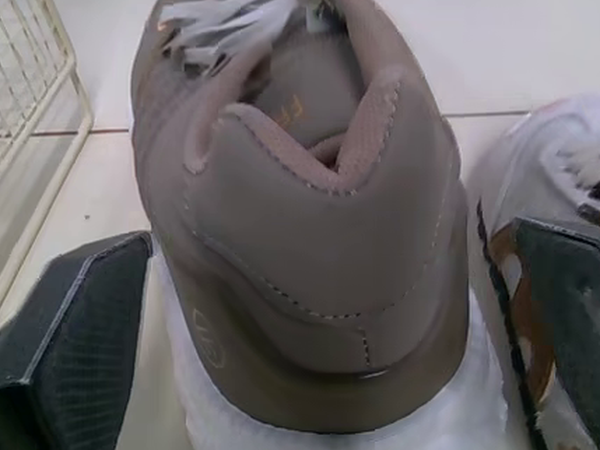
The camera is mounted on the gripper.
[request] Pick the farther one: the small white shoe at (593, 178) or pixel (346, 373). Answer in JSON.
[reply] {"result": "small white shoe at (593, 178)"}
[request] is pixel (350, 316) nearer to camera compared to pixel (211, 350)
Answer in JSON.
[reply] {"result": true}
[request] Depth reading at pixel (232, 320) (cm)? Answer in JSON.
[reply] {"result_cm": 8.8}
[request] Does pixel (23, 404) appear deeper in the image than pixel (323, 404)? Answer in JSON.
[reply] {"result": false}
